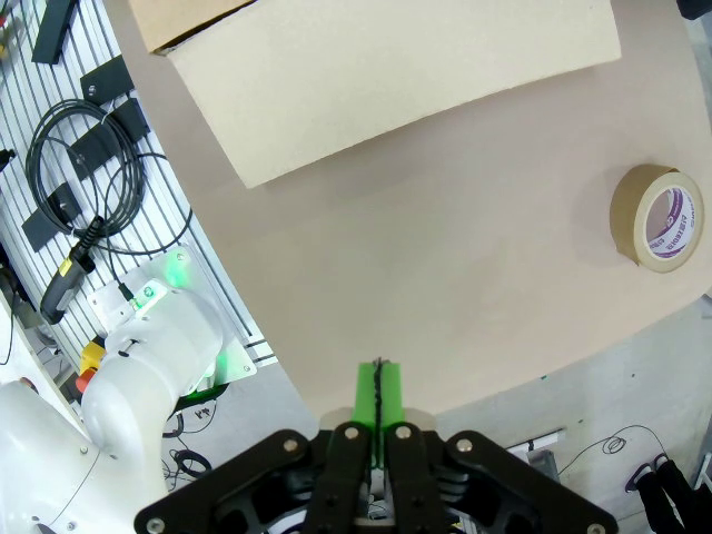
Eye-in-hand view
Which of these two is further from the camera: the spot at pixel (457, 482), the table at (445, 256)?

the table at (445, 256)

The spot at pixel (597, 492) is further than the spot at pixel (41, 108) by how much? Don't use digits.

one hundred forty-two centimetres

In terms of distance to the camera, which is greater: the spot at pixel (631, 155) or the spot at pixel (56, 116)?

the spot at pixel (56, 116)

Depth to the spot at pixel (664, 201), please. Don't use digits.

thirty-five centimetres

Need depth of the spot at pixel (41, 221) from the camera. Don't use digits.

fifty-three centimetres

